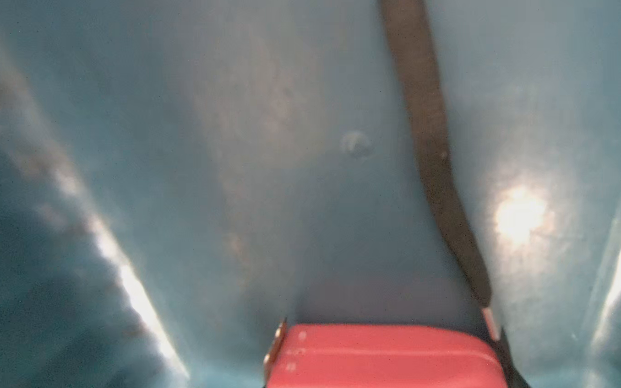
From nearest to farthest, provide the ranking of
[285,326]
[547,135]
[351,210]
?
[547,135] < [351,210] < [285,326]

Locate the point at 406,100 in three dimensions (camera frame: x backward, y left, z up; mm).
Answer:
(-59, -19, 17)

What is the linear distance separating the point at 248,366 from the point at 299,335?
1.33 inches

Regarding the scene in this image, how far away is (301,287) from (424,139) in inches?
2.15

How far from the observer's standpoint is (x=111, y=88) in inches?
2.82

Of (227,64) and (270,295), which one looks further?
(270,295)

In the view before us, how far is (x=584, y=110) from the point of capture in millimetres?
52

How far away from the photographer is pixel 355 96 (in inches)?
2.40

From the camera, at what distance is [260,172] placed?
0.252 feet

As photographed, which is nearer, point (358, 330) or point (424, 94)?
point (424, 94)

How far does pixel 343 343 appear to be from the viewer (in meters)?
0.08

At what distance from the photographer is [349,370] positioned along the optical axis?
77 mm

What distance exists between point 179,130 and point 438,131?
0.185 ft

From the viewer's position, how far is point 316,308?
95 millimetres

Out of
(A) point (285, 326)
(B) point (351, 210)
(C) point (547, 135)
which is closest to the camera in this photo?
(C) point (547, 135)

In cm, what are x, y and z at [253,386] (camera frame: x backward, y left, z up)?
(-11.4, 1.9, -6.3)

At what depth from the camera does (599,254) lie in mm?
69

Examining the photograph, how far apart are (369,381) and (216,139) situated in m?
0.06

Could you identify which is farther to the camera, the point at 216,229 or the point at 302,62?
the point at 216,229

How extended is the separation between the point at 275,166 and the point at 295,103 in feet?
0.05

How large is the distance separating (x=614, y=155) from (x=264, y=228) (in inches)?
3.33

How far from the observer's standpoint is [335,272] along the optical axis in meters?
0.09

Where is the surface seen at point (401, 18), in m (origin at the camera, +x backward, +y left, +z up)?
(-0.052, -0.016, 0.029)
